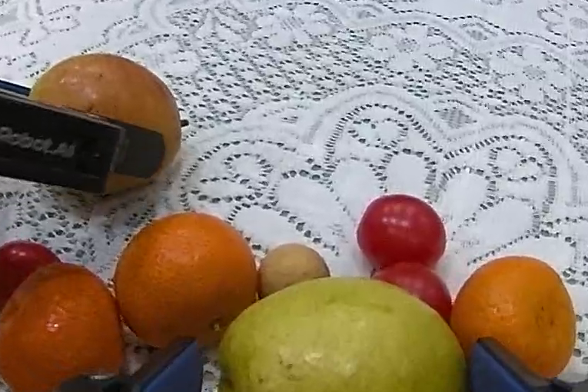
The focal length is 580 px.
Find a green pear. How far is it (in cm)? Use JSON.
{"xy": [343, 375], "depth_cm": 12.6}
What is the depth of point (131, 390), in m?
0.10
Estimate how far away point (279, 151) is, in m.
0.26
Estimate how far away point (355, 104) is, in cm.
29.1
